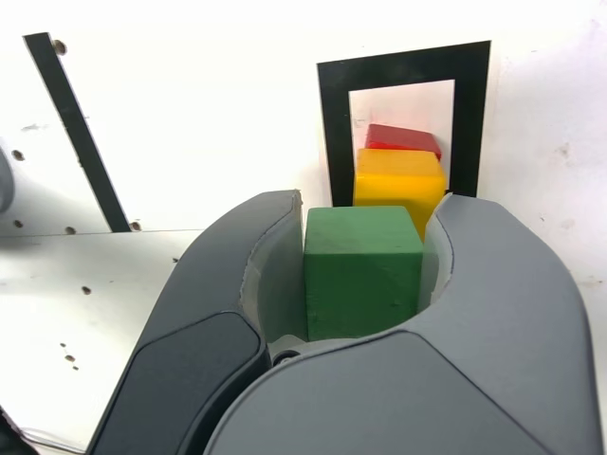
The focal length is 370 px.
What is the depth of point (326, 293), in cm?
12.2
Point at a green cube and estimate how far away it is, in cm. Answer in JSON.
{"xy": [363, 270], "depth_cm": 11.9}
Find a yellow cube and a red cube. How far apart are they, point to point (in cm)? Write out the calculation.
Yellow cube: at (399, 184), depth ≈ 16.9 cm
Red cube: at (405, 139), depth ≈ 21.3 cm
Difference across the image ≈ 3.4 cm
Depth difference = 21.3 - 16.9 = 4.4 cm
Total distance = √(difference across the image² + depth difference²) = √(3.4² + 4.4²) = 5.6 cm
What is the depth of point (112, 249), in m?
0.32
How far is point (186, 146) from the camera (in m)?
0.26
